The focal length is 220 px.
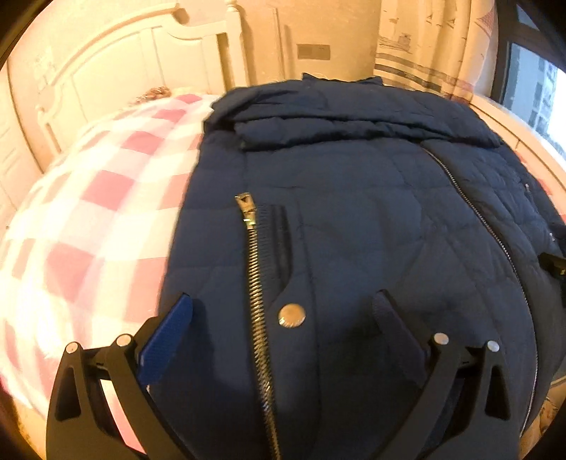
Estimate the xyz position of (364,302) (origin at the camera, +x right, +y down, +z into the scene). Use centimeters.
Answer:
(4.4, 3.7, 10.5)

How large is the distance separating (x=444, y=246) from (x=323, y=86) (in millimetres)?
279

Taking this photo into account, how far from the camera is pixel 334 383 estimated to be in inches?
3.28

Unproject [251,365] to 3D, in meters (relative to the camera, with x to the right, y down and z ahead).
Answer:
(-0.015, 0.065, 0.093)

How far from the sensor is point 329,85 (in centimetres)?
27.3

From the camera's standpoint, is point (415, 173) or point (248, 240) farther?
point (415, 173)

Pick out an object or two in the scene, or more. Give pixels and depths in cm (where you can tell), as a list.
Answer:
- checked bedspread [88, 212]
- wall [313, 52]: 84.1 cm

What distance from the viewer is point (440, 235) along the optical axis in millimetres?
120

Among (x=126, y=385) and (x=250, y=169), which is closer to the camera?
(x=126, y=385)

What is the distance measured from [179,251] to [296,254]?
3.08 inches

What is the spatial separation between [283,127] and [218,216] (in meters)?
0.121

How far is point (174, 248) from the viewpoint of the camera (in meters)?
0.137

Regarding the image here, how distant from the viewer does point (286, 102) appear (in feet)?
0.714

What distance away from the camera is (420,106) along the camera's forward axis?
22.3cm

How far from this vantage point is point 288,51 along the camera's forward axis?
831 mm

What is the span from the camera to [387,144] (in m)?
0.201

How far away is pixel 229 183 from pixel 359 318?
141 mm
